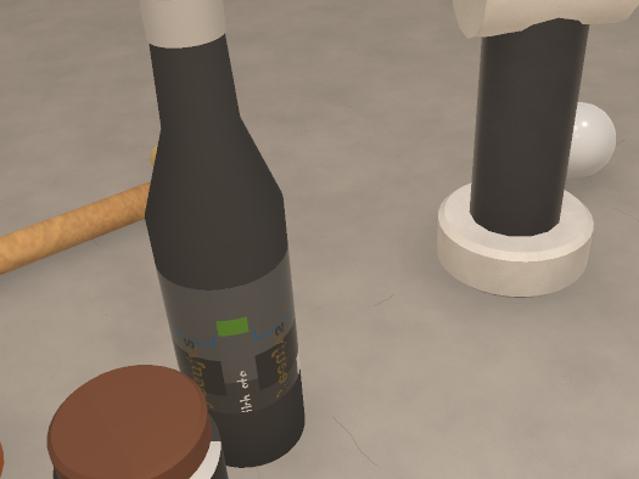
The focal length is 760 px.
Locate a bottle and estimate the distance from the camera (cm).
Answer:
(219,231), 30.1 cm

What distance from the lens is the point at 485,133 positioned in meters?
0.45

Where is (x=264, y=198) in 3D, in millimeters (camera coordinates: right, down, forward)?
(-22, -17, 310)

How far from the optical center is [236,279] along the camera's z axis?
31.4 centimetres

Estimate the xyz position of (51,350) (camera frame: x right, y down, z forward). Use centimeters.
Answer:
(-16.5, 6.8, 46.1)

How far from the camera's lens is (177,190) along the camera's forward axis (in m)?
0.30

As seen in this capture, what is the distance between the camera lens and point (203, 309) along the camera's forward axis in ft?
1.05

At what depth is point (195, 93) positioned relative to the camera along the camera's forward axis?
0.921 feet

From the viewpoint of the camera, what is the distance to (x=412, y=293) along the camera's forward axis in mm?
487

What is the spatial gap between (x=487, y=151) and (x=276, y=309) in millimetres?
185

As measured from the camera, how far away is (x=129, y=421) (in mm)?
262

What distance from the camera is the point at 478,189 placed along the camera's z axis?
47.2 cm

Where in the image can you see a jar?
(141, 461)
